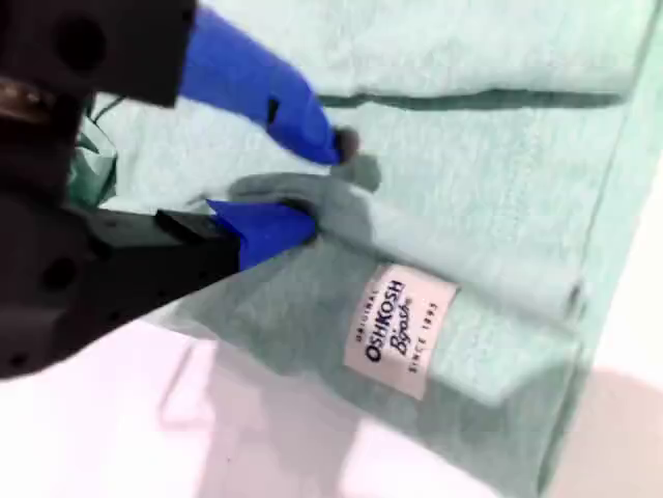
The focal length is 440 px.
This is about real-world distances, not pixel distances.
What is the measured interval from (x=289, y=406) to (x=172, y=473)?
0.187 feet

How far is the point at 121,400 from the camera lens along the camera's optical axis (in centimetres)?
16.9

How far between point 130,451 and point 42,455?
65mm

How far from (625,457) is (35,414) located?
22.7 centimetres

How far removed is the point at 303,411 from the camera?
0.410ft

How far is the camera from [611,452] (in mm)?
88

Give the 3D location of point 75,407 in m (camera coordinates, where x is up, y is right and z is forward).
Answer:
(-0.075, -0.113, 0.185)

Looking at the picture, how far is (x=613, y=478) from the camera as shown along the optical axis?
3.43 inches

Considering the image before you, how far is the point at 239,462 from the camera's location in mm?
136

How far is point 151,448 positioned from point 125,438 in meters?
0.01

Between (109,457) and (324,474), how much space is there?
0.10 m

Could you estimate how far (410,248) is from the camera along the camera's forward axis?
105 mm

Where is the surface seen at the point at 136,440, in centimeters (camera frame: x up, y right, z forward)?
(-7.9, -7.8, 16.2)

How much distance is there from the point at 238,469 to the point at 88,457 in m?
0.08

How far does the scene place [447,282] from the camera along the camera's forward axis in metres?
0.10

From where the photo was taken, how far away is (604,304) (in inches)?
3.56

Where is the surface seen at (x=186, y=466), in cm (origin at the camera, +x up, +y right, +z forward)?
(-8.1, -5.4, 14.7)

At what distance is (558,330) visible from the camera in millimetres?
91
